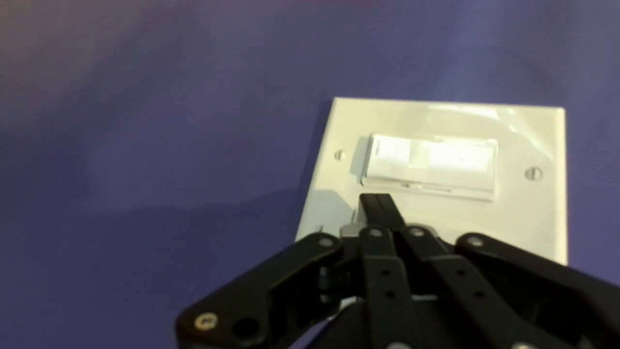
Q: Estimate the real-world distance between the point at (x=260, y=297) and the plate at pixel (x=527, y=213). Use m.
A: 0.139 m.
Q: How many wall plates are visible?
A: Just one
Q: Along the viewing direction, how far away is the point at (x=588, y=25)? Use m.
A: 0.213 m.
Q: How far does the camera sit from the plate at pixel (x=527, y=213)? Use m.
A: 0.168 m.
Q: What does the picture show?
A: A black robotic gripper is in front of a white switch plate with a rectangular rocker, mounted on a purple-blue surface.
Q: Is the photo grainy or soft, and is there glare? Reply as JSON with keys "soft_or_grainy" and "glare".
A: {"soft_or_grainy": true, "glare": true}
